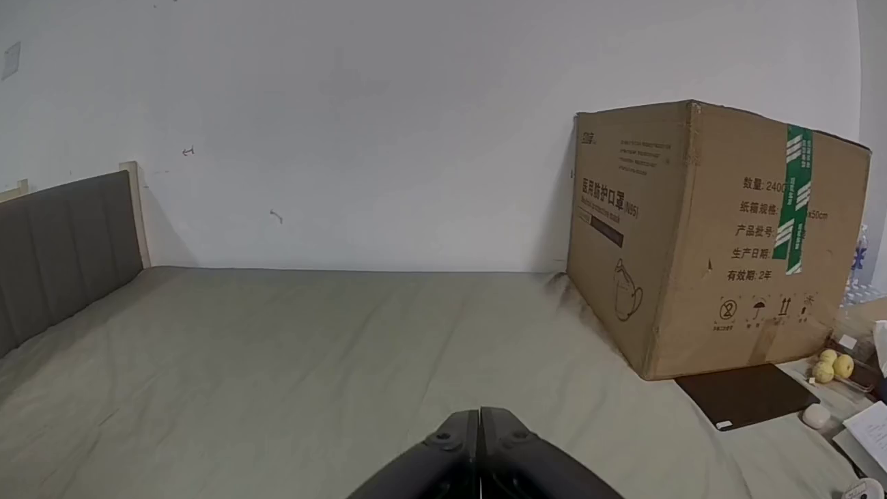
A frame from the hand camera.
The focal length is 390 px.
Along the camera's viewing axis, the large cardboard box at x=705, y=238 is 0.59 metres out.
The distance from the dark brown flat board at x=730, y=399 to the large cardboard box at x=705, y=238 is 0.30 metres.
